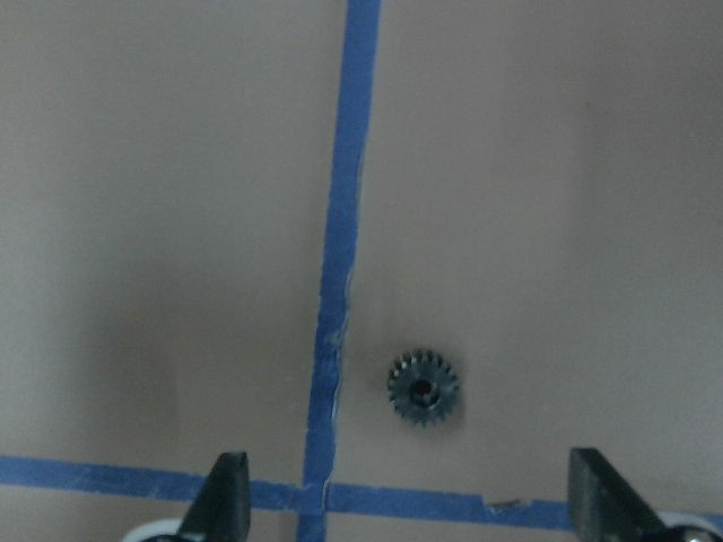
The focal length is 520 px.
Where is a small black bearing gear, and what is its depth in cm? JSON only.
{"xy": [423, 384], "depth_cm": 16.5}
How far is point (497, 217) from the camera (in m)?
0.163
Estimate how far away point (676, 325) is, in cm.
16.7
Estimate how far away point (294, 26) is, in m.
0.157
